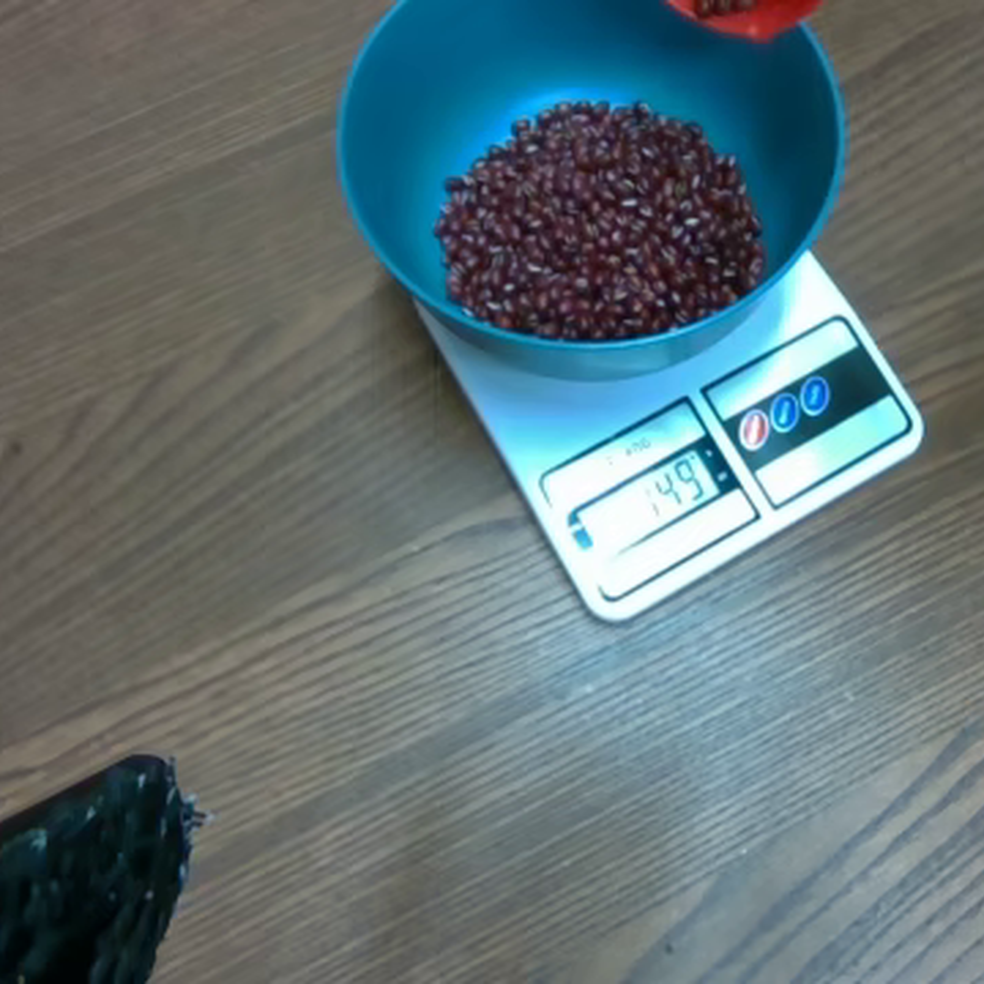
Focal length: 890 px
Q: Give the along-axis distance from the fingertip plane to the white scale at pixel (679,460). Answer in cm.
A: The approach-axis offset between the TCP and the white scale at pixel (679,460) is 24.5 cm.
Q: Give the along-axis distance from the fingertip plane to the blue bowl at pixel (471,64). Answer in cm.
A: The approach-axis offset between the TCP and the blue bowl at pixel (471,64) is 30.9 cm.
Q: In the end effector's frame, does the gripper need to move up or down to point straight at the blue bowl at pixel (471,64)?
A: In the tool frame, the vertical direction toward the blue bowl at pixel (471,64) is up.
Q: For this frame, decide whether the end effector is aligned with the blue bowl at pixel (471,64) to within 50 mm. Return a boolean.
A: false
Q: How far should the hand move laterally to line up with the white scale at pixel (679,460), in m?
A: The lateral move that lines the hand up with the white scale at pixel (679,460) is 0.023 m to the right.
